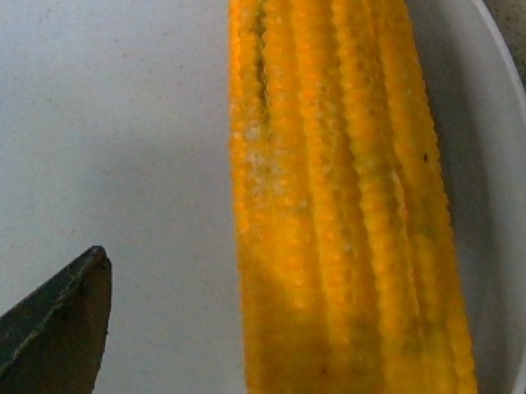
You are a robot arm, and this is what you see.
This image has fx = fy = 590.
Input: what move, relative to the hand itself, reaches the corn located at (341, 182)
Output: Left 0 millimetres, up 1 millimetre, forward 21 millimetres
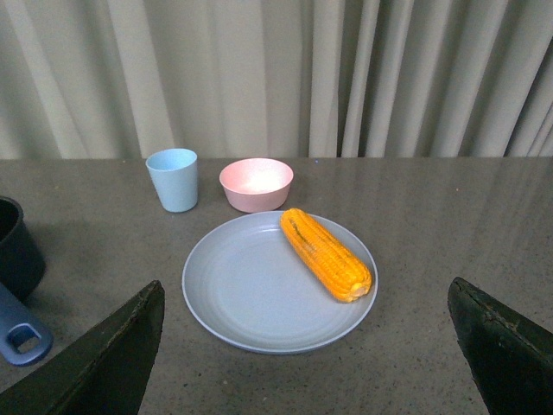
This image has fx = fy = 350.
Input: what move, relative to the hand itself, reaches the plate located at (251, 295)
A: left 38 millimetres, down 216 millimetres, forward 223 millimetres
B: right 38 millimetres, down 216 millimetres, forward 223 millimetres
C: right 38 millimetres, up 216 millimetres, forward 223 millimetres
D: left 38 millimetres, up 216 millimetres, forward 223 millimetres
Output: A
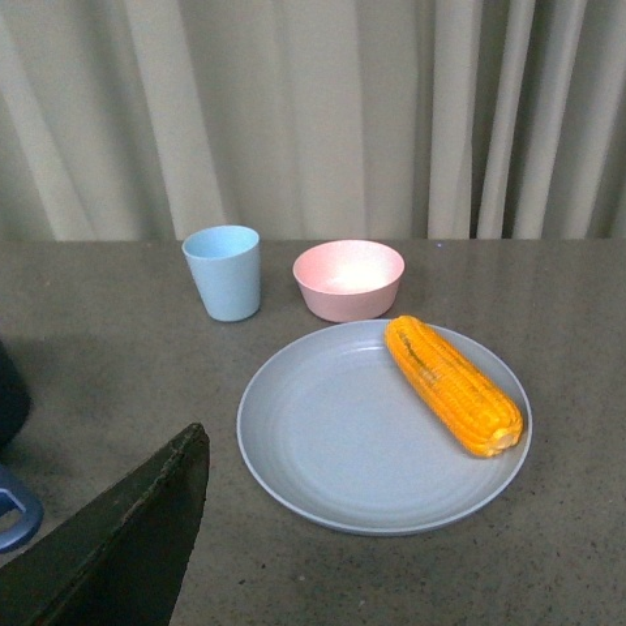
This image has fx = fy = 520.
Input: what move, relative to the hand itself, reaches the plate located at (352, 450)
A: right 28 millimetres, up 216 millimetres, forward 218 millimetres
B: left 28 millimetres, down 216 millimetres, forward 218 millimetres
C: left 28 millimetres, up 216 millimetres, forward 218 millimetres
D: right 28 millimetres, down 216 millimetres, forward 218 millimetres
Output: B
